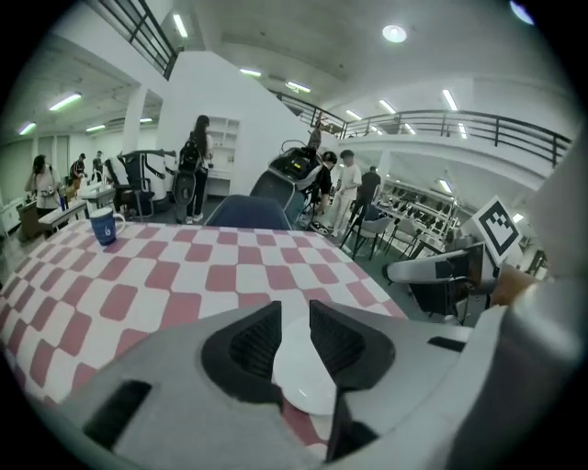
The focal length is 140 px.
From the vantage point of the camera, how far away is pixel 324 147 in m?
4.53

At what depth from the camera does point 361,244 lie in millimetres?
2329

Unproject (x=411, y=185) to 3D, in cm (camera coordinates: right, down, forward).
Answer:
(307.5, -127.2, 291.0)

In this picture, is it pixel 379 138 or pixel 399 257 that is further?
pixel 379 138

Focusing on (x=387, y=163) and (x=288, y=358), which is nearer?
(x=288, y=358)

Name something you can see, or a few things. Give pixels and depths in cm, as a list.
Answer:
- plate [299, 363]: 16.0 cm

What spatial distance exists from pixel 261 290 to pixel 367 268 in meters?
2.01

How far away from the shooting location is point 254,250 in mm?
404

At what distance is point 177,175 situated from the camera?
57.76 inches

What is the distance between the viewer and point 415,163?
2898mm

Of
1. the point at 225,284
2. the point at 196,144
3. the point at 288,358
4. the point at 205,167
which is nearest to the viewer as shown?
the point at 288,358

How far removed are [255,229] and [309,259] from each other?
241 millimetres

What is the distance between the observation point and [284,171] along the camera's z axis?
1044 mm

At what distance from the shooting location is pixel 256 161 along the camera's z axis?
9.729 ft

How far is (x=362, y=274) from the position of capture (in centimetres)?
40.9

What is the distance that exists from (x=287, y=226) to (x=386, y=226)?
1.70 m

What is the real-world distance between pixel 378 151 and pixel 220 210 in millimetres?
4672

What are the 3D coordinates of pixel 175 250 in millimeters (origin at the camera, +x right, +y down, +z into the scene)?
(-320, 44, 307)
